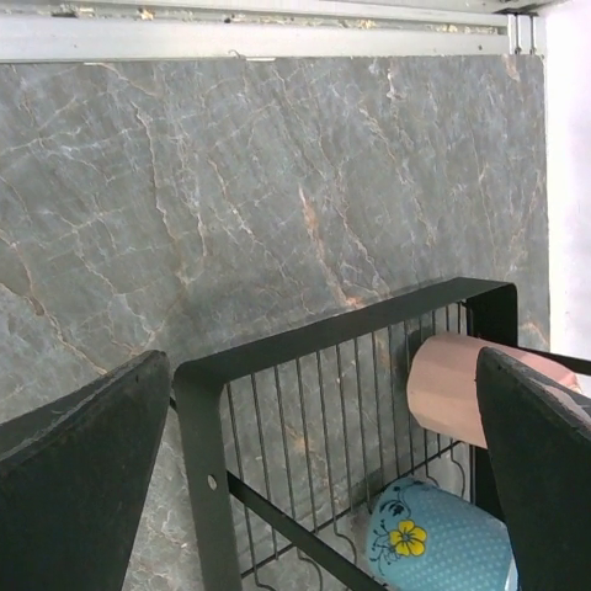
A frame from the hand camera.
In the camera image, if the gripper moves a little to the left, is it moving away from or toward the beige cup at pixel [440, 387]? away from
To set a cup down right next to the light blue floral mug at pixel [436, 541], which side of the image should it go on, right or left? right
